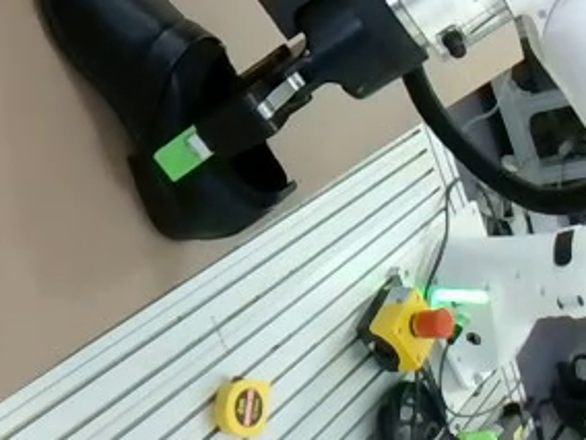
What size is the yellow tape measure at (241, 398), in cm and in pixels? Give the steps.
Physical size ≈ 5.9 cm
Endpoints: (238, 436), (244, 378)
Apparent size = √((244 − 238)² + (436 − 378)²) = 58 px
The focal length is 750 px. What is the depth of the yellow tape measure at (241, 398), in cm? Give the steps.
Distance from the camera = focal length × physical size / apparent size = 750 × 5.9 / 58 = 76.3 cm
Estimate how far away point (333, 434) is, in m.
0.87
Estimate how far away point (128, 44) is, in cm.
46.3
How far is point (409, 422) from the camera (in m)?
0.93
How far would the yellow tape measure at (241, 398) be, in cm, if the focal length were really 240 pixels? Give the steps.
Distance from the camera = focal length × physical size / apparent size = 240 × 5.9 / 58 = 24.4 cm
